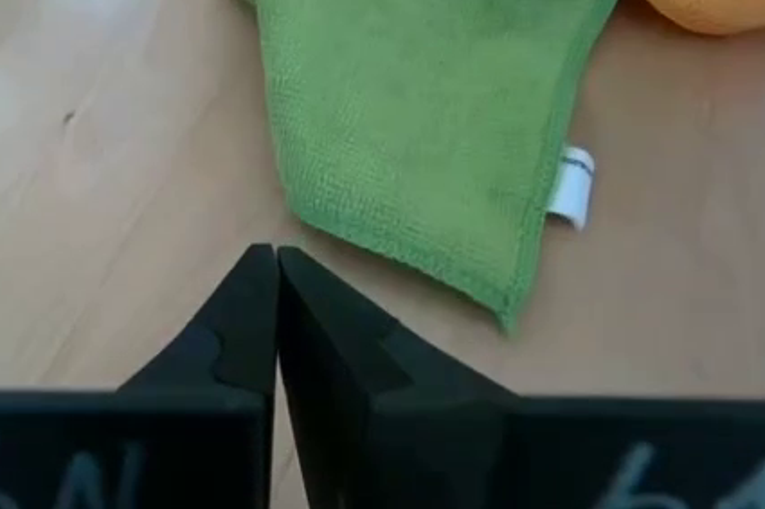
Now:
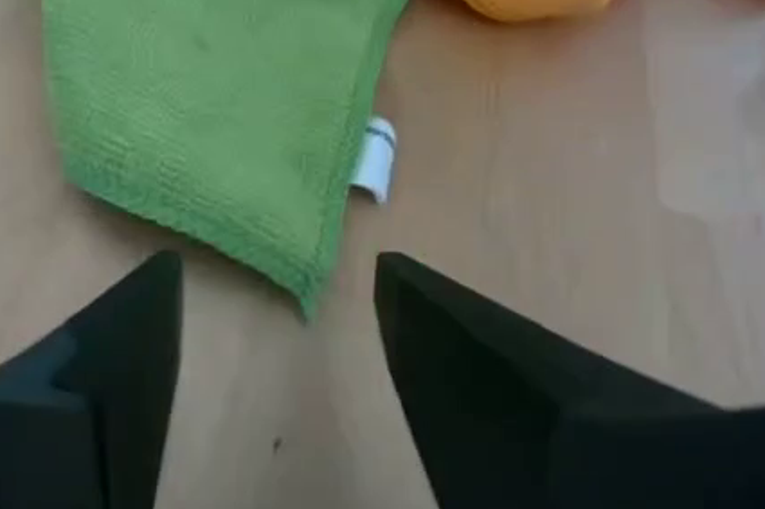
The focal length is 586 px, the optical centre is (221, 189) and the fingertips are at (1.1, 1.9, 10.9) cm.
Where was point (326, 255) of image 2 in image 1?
[524, 278]
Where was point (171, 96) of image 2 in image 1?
[376, 140]
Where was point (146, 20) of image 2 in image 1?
[350, 75]
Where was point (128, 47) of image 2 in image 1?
[336, 101]
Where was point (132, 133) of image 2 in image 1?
[345, 176]
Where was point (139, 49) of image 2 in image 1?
[345, 101]
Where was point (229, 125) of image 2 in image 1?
[428, 164]
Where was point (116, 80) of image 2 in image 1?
[328, 130]
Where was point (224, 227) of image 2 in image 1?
[428, 253]
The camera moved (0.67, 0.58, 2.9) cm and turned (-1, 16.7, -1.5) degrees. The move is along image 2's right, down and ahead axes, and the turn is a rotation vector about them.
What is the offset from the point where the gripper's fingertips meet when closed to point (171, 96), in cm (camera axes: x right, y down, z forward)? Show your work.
Match in image 1: (376, 140)
Lens distortion: small
Corrected for the turn = (376, 140) rotated by (1, -16.7, 1.5) degrees = (203, 133)
Disparity in y = 133 − 96 = 37 px
Pixels from centre = 133 − 189 = -56 px
Depth = (focal length × move down − pixels from centre × move ahead) ÷ disparity = (586 × 0.58 − (-56) × 2.9) ÷ 37 = (339.88 − (-162.4)) ÷ 37 = 502.28 ÷ 37 = 13.6 cm
Right of the camera = (x − centre x) × depth ÷ focal length = (171 − 221) × 13.6 ÷ 586 = -1.2 cm
Down from the camera = (y − centre y) × depth ÷ focal length = (96 − 189) × 13.6 ÷ 586 = -2.2 cm
Offset = (right, down, depth) − fingertips = (-1.2, -2.2, 13.6) − (1.1, 1.9, 10.9) = (-2.3, -4.1, 2.7) cm
Between the fingers? no
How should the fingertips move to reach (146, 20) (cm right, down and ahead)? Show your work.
Match in image 1: (350, 75)
Lens distortion: small
Corrected for the turn = (350, 75) rotated by (1, -16.7, 1.5) degrees = (180, 68)
Disparity in y = 68 − 20 = 48 px
Pixels from centre = 68 − 189 = -121 px
Depth = (focal length × move down − pixels from centre × move ahead) ÷ disparity = (586 × 0.58 − (-121) × 2.9) ÷ 48 = (339.88 − (-350.9)) ÷ 48 = 690.78 ÷ 48 = 14.4 cm
Right of the camera = (x − centre x) × depth ÷ focal length = (146 − 221) × 14.4 ÷ 586 = -1.8 cm
Down from the camera = (y − centre y) × depth ÷ focal length = (20 − 189) × 14.4 ÷ 586 = -4.2 cm
Offset = (right, down, depth) − fingertips = (-1.8, -4.2, 14.4) − (1.1, 1.9, 10.9) = (-2.9, -6.1, 3.5) cm
Between the fingers? no
